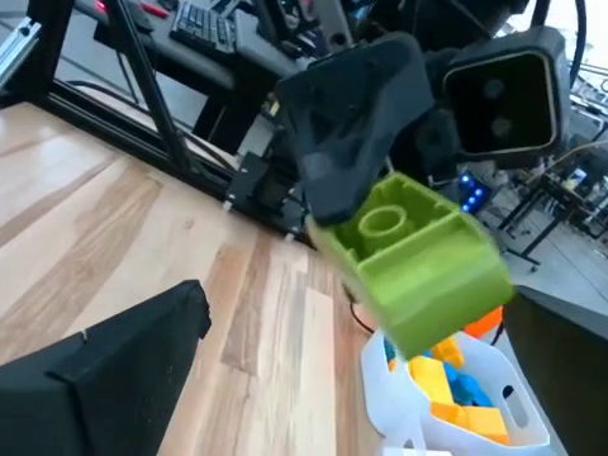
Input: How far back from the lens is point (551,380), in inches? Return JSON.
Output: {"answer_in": 3.4}
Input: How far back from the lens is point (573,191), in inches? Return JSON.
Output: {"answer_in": 173.1}
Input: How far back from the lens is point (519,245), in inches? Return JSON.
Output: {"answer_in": 177.0}
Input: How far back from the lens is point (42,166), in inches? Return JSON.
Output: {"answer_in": 19.1}
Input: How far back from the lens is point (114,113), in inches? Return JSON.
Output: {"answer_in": 24.7}
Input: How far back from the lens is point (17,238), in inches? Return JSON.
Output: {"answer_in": 15.3}
